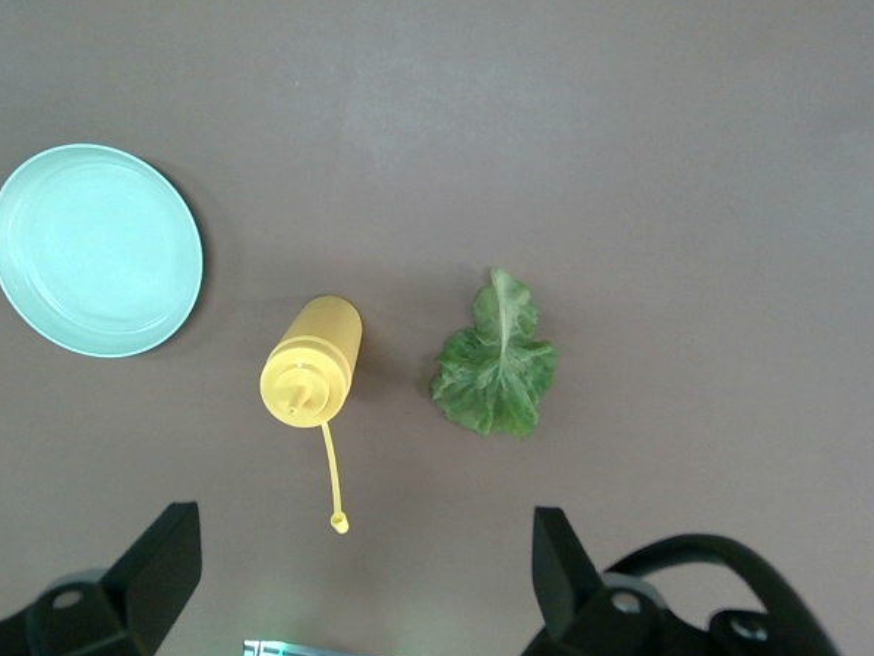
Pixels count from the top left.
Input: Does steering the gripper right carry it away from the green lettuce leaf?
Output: no
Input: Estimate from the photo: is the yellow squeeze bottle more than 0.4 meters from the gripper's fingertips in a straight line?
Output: no
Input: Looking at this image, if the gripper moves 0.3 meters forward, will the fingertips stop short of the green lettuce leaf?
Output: yes
